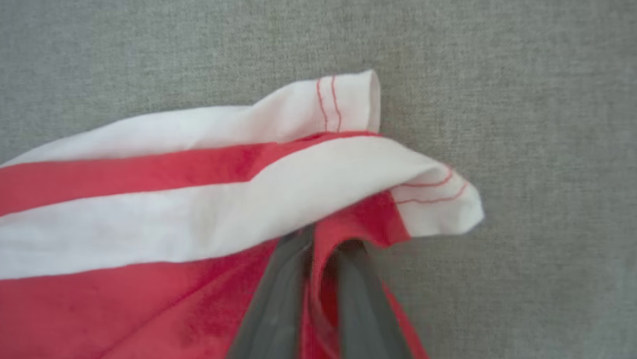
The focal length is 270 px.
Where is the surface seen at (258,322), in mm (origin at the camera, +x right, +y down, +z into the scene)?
(-12, 30, 57)

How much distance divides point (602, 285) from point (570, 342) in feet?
0.078

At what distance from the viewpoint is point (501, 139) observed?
0.273ft

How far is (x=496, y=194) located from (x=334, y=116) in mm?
59

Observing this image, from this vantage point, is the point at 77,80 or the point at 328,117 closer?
the point at 328,117

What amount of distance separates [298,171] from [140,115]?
0.073 meters

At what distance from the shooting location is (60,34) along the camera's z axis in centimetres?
10.9

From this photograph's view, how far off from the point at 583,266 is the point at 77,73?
203mm

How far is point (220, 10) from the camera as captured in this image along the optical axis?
0.095 m

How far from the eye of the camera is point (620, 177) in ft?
0.257

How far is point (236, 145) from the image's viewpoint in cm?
8.8

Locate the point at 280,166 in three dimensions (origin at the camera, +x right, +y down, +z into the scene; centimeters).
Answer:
(-1.1, -0.4, 8.0)

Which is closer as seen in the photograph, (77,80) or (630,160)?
(630,160)

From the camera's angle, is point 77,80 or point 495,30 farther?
point 77,80

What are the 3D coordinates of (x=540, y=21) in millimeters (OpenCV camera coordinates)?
(70, -50, 78)

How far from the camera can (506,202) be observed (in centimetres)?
8.6

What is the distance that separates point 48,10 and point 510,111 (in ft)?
0.610

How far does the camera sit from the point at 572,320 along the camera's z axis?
0.289ft

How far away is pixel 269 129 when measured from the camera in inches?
3.41

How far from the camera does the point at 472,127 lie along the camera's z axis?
3.32 inches

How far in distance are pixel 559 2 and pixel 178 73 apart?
13.0cm
